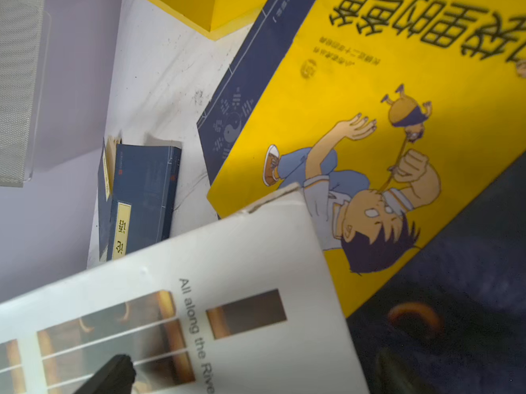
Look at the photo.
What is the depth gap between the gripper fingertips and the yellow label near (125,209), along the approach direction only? Around 284 mm forward.
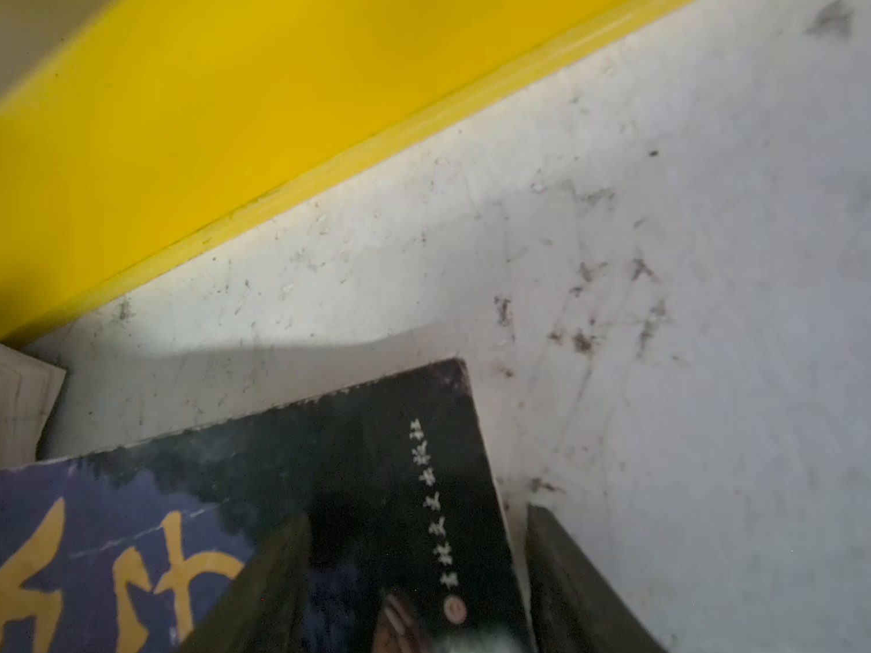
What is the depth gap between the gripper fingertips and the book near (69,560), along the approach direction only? Around 11 mm forward.
